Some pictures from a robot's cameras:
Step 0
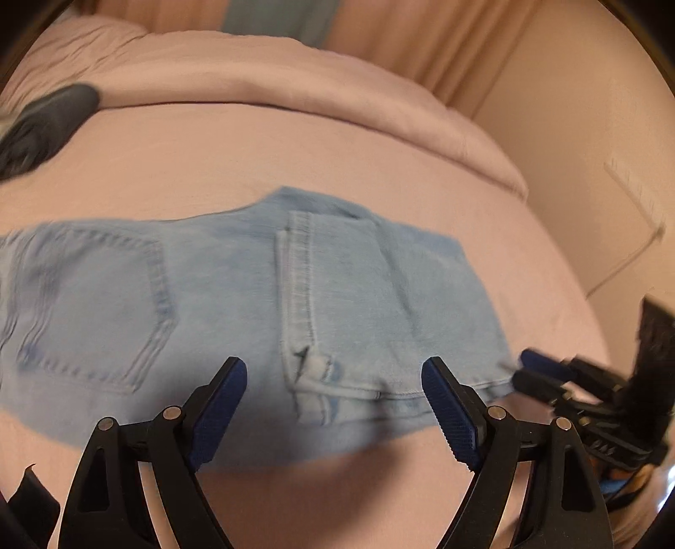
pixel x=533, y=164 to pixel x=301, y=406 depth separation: 26 in
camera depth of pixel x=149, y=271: 6 in
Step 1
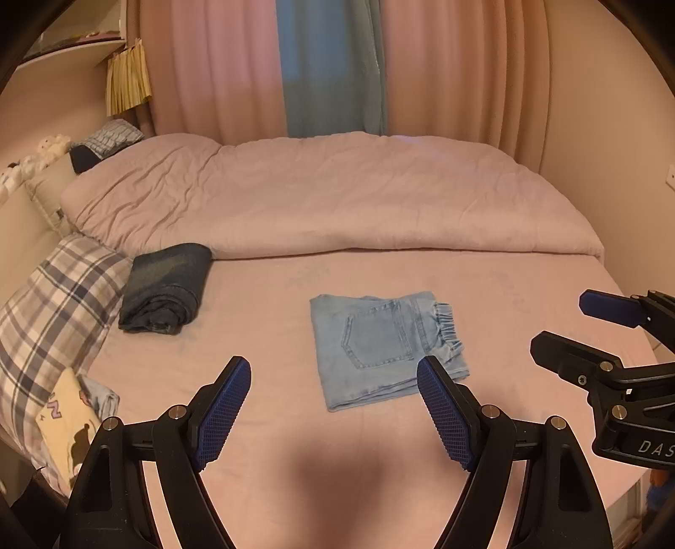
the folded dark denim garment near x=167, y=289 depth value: 17 in
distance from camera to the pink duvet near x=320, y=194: 25 in
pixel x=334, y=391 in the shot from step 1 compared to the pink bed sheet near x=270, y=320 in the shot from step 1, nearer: pixel x=334, y=391 in the shot from step 1
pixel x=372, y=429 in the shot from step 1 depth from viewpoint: 12 in
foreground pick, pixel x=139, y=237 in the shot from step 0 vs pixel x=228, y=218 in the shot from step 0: pixel x=139, y=237 in the shot from step 0
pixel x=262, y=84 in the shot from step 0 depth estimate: 14 in
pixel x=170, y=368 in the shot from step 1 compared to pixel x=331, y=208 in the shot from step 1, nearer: pixel x=170, y=368 in the shot from step 1
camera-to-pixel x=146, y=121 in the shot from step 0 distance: 10 in
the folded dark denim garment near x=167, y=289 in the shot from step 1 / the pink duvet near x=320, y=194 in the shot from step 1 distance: 17 in
